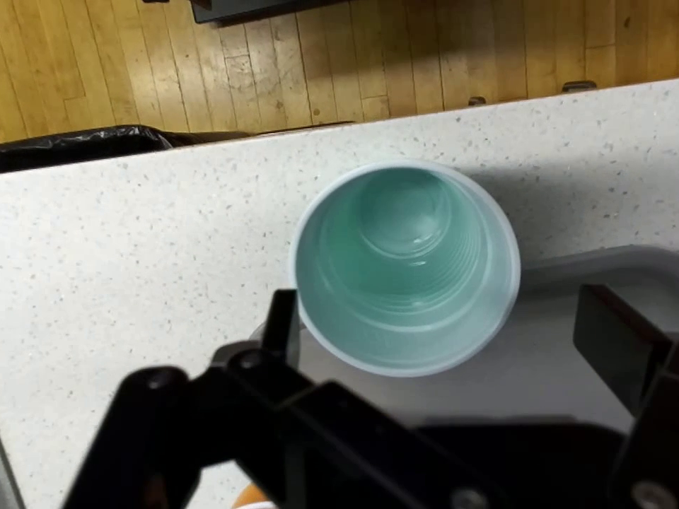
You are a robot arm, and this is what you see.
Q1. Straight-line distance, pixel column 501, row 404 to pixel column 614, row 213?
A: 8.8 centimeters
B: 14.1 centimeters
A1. B

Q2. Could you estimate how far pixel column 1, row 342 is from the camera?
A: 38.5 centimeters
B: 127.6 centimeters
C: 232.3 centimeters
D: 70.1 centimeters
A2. A

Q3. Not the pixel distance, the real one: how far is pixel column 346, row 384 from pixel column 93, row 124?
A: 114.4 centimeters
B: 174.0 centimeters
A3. A

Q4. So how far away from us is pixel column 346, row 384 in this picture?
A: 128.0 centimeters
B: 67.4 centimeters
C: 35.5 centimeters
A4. C

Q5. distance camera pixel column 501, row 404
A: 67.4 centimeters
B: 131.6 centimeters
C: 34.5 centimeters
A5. C

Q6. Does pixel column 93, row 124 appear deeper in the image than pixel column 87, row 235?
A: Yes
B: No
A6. A

